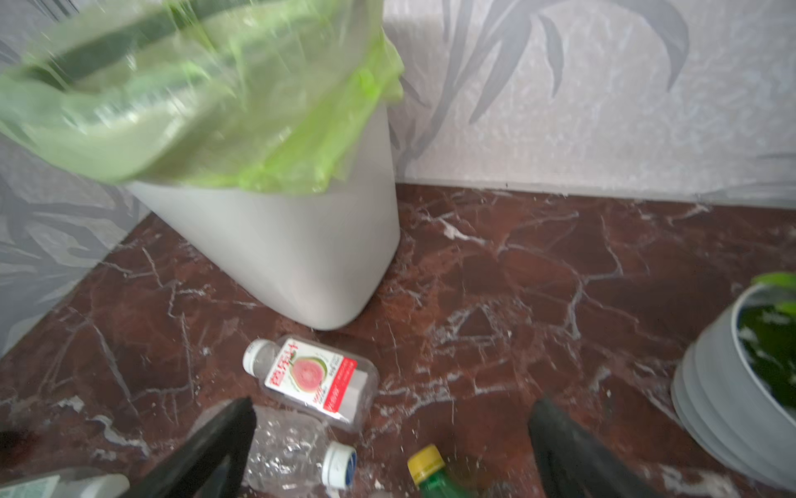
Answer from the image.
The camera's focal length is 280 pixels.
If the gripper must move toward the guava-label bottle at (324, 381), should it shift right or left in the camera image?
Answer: Left.
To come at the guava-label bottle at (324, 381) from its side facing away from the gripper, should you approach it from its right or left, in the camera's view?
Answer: Left.
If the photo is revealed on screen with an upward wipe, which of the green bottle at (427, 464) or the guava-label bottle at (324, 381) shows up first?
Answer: The green bottle.
